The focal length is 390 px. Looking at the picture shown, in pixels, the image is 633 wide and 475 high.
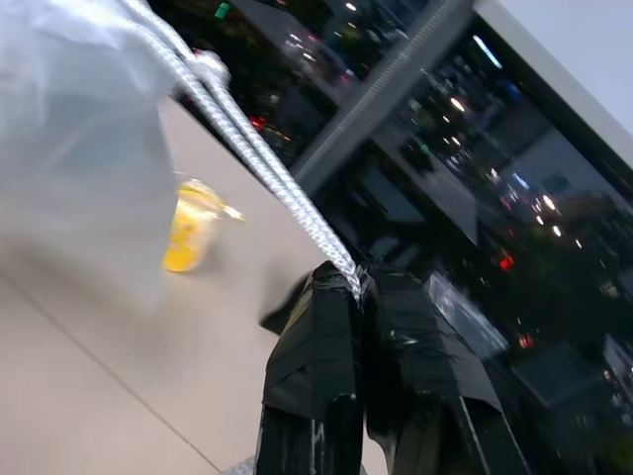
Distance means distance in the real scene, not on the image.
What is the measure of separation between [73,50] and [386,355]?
13.6 cm

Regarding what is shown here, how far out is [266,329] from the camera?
431 millimetres

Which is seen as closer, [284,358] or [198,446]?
[284,358]

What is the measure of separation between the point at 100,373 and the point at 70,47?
24.6cm

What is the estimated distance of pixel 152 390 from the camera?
0.307 meters

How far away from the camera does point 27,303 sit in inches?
11.51

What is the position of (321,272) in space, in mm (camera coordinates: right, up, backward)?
(2, -8, -85)

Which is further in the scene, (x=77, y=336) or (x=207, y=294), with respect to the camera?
(x=207, y=294)

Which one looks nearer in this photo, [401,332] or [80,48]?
[401,332]

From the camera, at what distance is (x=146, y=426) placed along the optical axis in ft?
0.940

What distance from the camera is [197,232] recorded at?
0.358m

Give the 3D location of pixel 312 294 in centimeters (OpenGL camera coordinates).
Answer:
(0.0, -1.1, -7.3)

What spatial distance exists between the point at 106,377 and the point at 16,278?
0.345 feet

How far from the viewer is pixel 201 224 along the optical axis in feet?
1.169

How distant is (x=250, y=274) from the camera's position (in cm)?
48.1

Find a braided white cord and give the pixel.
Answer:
(248,148)

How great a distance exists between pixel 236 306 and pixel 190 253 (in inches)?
3.57

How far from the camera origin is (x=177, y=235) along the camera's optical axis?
35.7cm
